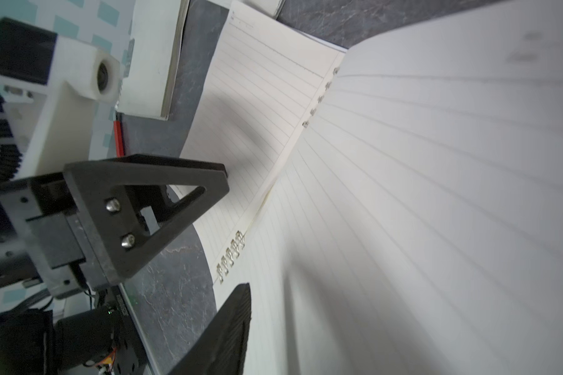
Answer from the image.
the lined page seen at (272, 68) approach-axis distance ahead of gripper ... 15.4 centimetres.
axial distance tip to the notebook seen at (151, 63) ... 31.7 centimetres.
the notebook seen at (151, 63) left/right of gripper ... Left.
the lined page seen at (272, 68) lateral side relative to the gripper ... Left.
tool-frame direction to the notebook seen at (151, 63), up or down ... Up.
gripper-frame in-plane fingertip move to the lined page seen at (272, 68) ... 2.3 centimetres left, 8.9 centimetres up.
